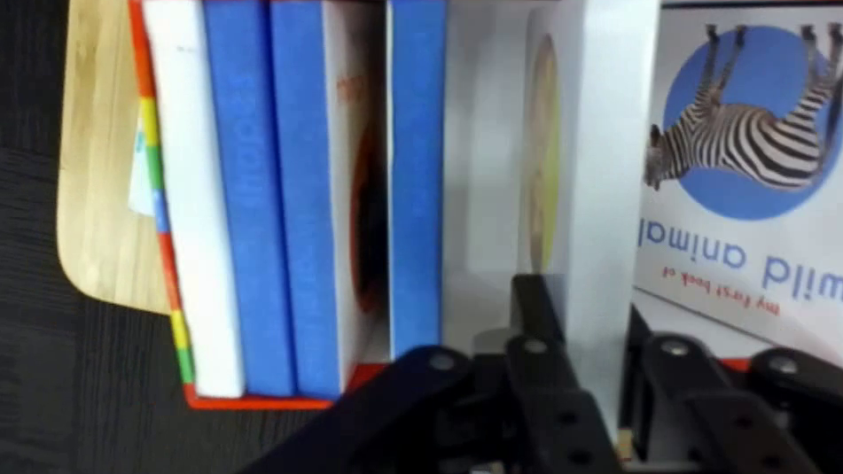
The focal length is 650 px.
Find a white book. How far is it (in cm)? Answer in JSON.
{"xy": [172, 13], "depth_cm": 13.8}
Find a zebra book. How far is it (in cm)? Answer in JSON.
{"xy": [794, 93], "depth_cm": 18.3}
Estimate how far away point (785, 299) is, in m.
0.190
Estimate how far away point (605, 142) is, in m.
0.123
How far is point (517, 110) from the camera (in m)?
0.231
